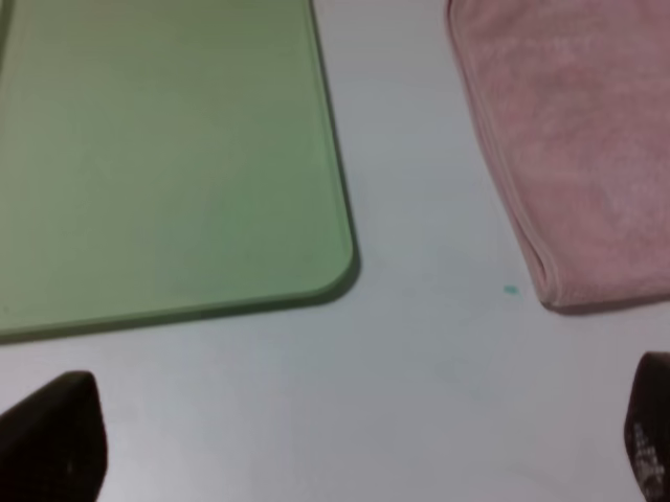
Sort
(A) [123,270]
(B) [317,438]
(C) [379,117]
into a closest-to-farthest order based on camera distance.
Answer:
(B) [317,438]
(A) [123,270]
(C) [379,117]

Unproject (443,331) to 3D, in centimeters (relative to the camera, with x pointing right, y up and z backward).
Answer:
(6.8, -5.1, -39.4)

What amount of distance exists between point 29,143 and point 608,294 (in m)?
0.42

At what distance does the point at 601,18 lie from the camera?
0.55 meters

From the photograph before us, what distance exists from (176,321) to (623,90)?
37.7 cm

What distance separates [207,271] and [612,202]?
0.28m

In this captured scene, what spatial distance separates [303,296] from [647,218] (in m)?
0.24

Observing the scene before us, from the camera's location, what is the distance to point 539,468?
0.35 metres

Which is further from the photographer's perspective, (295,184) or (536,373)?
(295,184)

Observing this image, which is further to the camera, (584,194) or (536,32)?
(536,32)

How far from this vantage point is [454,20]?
0.55m

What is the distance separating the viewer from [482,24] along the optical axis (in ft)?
1.79

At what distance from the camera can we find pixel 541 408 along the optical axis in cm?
36.8

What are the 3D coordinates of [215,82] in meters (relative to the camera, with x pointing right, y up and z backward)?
(-0.095, 0.134, -0.513)

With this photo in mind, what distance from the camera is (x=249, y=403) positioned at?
0.37 metres

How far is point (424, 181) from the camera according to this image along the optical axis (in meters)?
0.46

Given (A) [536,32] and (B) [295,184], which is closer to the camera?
(B) [295,184]

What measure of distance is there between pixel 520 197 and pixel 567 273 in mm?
72

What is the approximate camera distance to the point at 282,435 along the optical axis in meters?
0.36

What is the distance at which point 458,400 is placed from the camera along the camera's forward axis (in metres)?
0.37

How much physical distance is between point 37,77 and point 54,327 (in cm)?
23.4

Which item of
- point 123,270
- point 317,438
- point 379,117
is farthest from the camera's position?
point 379,117

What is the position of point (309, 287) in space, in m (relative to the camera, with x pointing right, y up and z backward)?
(-0.016, -0.024, -0.408)
